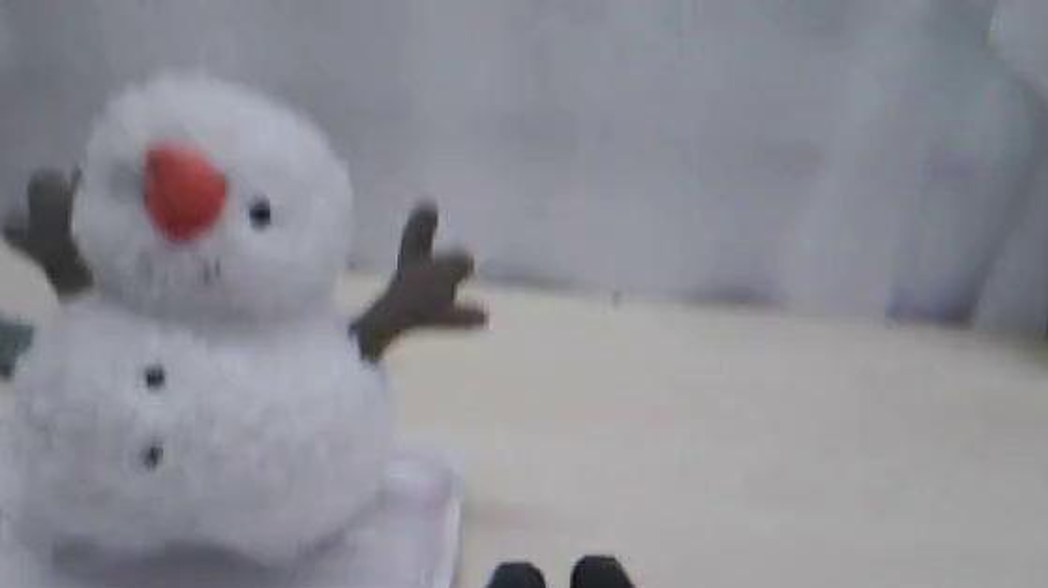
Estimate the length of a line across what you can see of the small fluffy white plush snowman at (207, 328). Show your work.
Physical span ≈ 18.6 cm
Opposite edges: (195, 543), (221, 82)
Apparent span = √((221 - 195)² + (543 - 82)²) = 462 px
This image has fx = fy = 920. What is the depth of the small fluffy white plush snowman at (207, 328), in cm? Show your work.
Depth = focal length × physical span / apparent span = 920 × 18.6 / 462 = 37.0 cm
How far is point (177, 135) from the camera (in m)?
0.353
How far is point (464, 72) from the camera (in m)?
0.651
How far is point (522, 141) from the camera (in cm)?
67.7
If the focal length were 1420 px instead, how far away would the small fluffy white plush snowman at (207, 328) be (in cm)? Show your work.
Depth = focal length × physical span / apparent span = 1420 × 18.6 / 462 = 57.2 cm
